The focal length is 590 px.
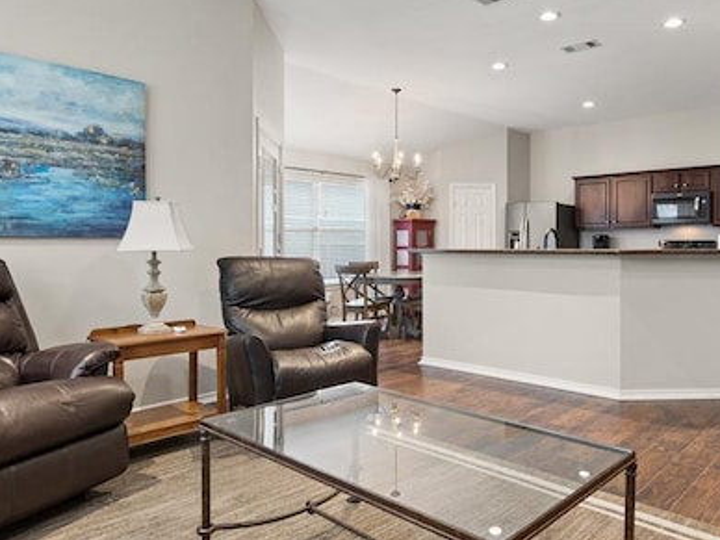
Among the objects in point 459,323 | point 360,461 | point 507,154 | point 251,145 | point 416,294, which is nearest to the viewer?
point 360,461

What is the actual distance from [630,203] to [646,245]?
62 centimetres

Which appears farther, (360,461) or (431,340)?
(431,340)

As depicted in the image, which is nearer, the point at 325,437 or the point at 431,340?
the point at 325,437

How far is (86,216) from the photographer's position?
342 centimetres

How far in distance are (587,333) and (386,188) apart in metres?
6.03

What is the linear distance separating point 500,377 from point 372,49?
3.07 m

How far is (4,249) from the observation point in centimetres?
320

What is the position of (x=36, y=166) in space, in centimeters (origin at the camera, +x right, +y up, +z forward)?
(-168, 55, 324)

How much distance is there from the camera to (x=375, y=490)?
62.6 inches

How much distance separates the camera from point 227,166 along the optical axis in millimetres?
4072

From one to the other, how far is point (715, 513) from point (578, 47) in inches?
161

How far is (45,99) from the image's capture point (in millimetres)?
3242

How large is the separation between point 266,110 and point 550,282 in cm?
264

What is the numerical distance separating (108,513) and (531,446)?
168 cm

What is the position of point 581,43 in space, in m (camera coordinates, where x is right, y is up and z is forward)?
(1.95, 1.99, 4.95)

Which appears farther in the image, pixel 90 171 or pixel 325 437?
pixel 90 171

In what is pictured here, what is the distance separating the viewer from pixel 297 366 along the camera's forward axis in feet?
10.6

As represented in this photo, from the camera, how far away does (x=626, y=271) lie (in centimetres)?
394

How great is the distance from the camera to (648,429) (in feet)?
10.9

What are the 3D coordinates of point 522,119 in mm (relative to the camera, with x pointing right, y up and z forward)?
(2271, 2095, 7971)

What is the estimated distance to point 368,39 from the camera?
197 inches

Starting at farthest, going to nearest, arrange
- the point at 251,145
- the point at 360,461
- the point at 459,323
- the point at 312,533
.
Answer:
the point at 459,323 > the point at 251,145 > the point at 312,533 > the point at 360,461
